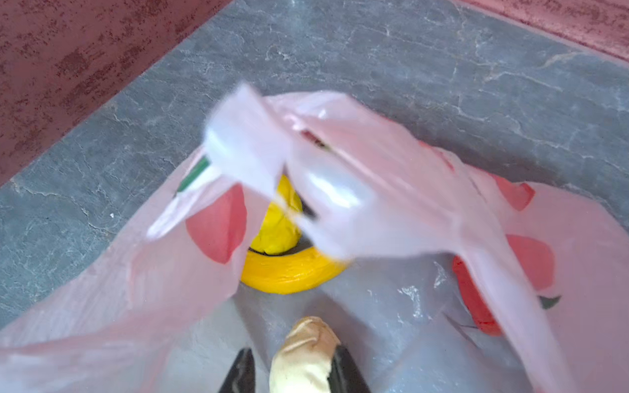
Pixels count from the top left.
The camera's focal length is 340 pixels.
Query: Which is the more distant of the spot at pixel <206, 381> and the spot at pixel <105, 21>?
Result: The spot at pixel <105, 21>
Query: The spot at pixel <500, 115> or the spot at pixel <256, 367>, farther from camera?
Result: The spot at pixel <500, 115>
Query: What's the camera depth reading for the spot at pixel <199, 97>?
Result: 43.0 cm
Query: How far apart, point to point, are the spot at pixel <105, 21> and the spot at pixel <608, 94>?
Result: 61.7 cm
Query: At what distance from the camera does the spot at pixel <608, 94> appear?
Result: 37.2 cm
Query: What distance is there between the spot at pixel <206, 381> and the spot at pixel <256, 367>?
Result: 4.5 cm
